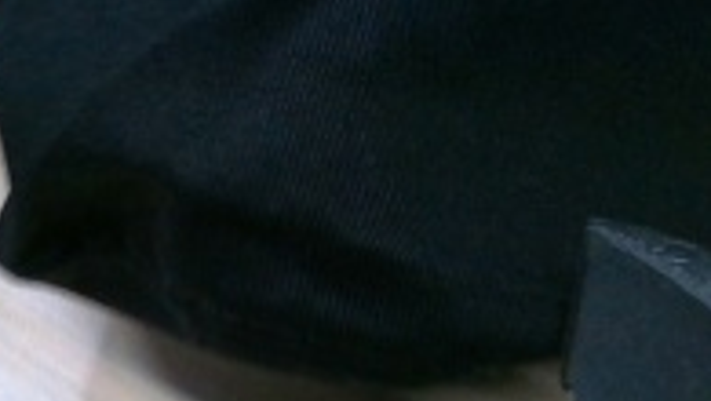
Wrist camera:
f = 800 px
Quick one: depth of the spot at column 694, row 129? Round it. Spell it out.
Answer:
sixteen centimetres
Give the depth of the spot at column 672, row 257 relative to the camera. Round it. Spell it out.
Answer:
nine centimetres
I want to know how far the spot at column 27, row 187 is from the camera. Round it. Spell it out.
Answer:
fifteen centimetres
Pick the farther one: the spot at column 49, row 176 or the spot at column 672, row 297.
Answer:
the spot at column 49, row 176
